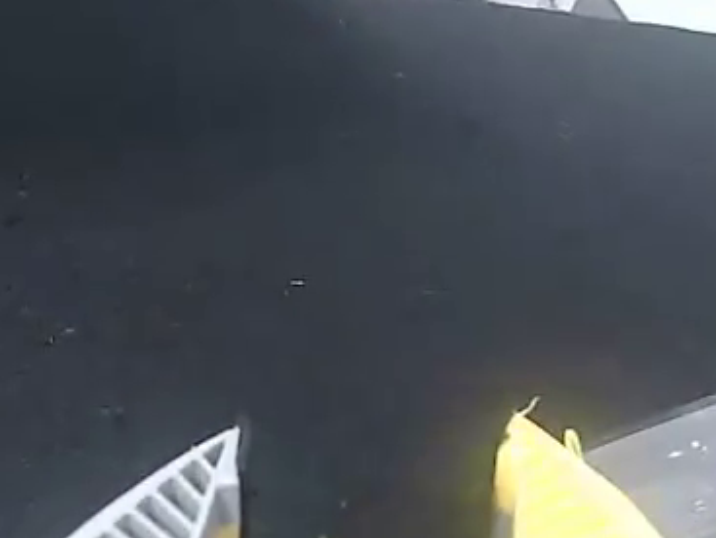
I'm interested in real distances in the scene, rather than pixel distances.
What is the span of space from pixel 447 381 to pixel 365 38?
0.19m

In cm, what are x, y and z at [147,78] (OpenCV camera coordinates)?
(-7.8, -7.0, 32.8)

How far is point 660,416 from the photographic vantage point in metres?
0.26

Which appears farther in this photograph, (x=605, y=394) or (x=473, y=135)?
(x=473, y=135)

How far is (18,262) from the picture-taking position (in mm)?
250

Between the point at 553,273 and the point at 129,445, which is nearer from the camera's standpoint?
the point at 129,445

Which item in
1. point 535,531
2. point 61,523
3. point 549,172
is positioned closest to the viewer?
point 535,531

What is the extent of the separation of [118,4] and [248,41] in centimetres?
5.4

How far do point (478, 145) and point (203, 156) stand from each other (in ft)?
0.36

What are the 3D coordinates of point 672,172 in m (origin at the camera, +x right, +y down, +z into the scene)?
(0.129, -0.039, 0.368)

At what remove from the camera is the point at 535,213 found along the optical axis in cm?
32.5

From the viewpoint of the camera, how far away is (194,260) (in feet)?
0.88

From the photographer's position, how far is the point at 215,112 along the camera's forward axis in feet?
1.06

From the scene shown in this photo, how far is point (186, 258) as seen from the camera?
0.27 metres

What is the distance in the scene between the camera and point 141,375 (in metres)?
0.23

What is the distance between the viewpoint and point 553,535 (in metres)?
0.11

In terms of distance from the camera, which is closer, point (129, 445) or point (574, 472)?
point (574, 472)

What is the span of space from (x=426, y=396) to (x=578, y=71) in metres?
0.22

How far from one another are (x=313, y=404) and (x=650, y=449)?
0.09 m

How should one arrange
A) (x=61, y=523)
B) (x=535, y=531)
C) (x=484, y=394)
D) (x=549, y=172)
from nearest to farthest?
(x=535, y=531) < (x=61, y=523) < (x=484, y=394) < (x=549, y=172)

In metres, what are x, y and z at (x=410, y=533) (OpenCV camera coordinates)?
(0.013, 0.066, 0.217)

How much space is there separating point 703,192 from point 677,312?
8.2cm

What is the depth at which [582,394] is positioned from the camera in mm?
265
